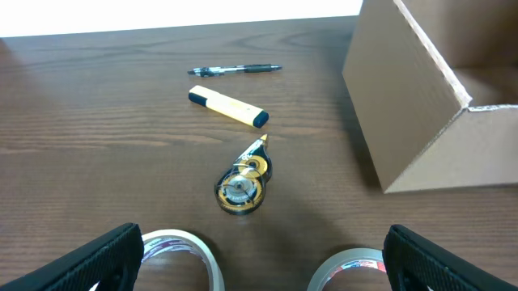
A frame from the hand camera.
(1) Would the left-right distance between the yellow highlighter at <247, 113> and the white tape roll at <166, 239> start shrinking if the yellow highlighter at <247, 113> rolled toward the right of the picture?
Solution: No.
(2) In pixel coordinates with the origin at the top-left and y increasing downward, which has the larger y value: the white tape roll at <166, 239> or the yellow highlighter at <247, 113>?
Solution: The white tape roll.
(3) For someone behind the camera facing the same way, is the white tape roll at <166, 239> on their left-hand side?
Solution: Yes.
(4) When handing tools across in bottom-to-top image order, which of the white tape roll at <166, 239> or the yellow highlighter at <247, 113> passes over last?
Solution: The yellow highlighter.
